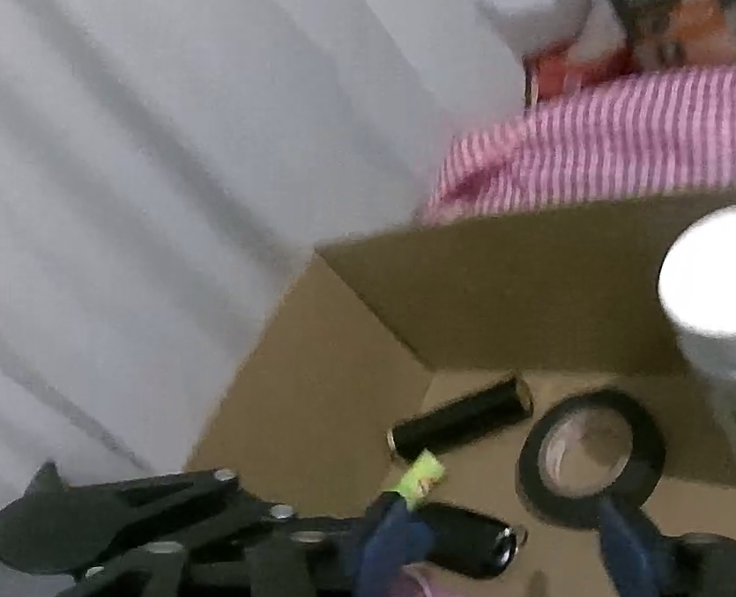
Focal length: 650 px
Question: Along the optical axis, what's the offset from the point at (576, 425) to the point at (115, 239)? Measure in centimetres. Spell it out.
Answer: eighty-six centimetres

Question: Calculate the distance from the point at (393, 320) to the point at (576, 425). Measure in centimetres. Spell it out.
Answer: twelve centimetres

Question: Compute the depth of the point at (227, 420) in camera coordinates. Measure in centimetres. Spell it out.
Answer: thirty-one centimetres

Question: Between the point at (65, 165) and the point at (209, 207), which is further from where the shot was taken?
Answer: the point at (209, 207)

Question: distance from camera to the point at (500, 360)? Measure in centimetres. Spell it out.
Answer: thirty-six centimetres

